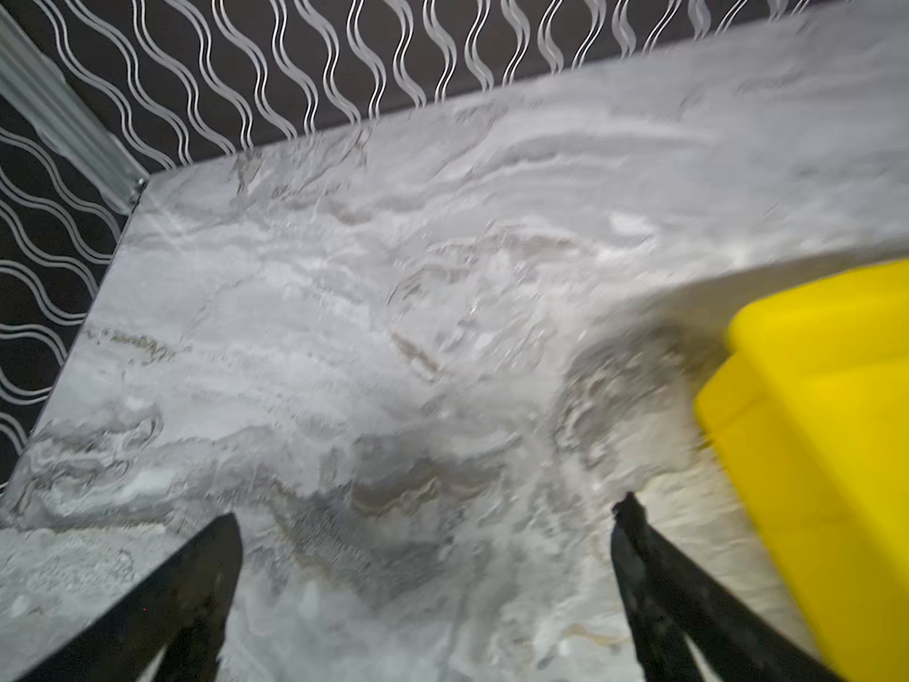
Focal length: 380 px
### Should the jaws be shifted right to match up with the yellow bin near (855,503)?
Yes

### How far must I push the gripper forward so the fingertips line up with the yellow bin near (855,503), in cm?
2.1 cm

